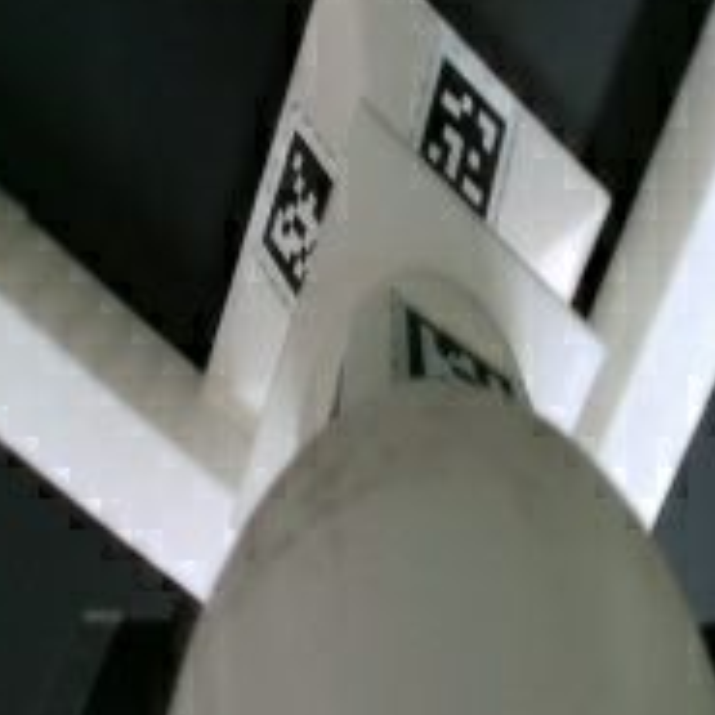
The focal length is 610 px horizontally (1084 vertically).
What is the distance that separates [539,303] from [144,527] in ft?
0.35

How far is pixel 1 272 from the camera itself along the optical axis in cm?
16.1

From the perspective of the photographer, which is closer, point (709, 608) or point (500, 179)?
point (500, 179)

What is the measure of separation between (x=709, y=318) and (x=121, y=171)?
161mm

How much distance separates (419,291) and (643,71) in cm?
9.9

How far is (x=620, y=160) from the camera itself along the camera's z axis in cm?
17.6

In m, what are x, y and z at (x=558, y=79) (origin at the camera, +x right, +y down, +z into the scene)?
(0.058, -0.045, 0.172)

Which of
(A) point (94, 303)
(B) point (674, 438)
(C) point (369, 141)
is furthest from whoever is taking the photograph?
(A) point (94, 303)

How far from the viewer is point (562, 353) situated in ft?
0.41

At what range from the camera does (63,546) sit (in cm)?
20.1

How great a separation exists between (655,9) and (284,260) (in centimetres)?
11.1

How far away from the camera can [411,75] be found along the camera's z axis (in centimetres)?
16.0

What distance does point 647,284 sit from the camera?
15.1 cm

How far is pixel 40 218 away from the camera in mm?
181

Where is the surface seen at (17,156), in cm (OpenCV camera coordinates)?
(-9.6, -3.2, 17.8)

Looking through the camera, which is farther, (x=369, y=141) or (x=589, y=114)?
(x=589, y=114)

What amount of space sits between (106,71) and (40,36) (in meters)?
0.02

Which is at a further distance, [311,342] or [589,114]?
[589,114]

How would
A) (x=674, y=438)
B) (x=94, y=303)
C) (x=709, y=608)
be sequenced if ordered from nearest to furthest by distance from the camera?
(x=674, y=438) → (x=94, y=303) → (x=709, y=608)

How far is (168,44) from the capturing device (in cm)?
17.2

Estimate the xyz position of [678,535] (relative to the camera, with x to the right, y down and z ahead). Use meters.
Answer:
(0.106, 0.033, 0.199)

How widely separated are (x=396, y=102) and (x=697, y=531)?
130 millimetres

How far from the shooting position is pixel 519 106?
0.547ft
